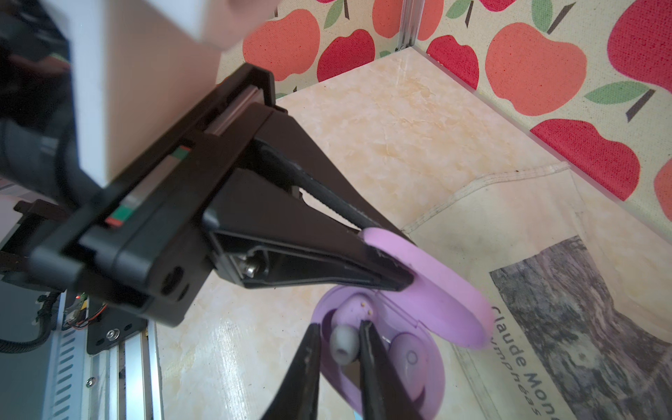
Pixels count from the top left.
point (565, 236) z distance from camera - 11.0in.
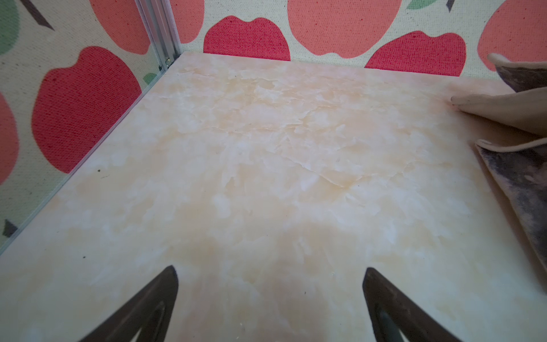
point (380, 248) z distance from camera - 6.2in.
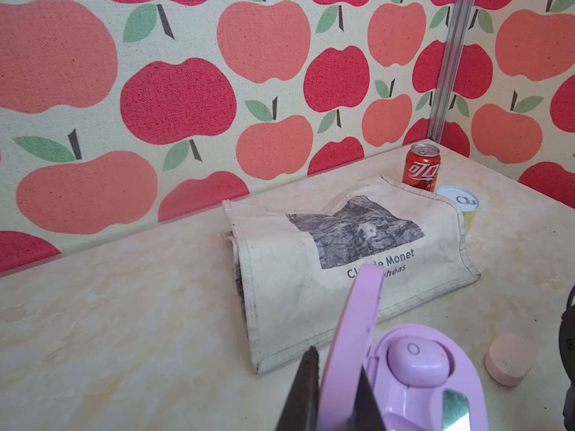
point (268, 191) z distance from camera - 27.8in.
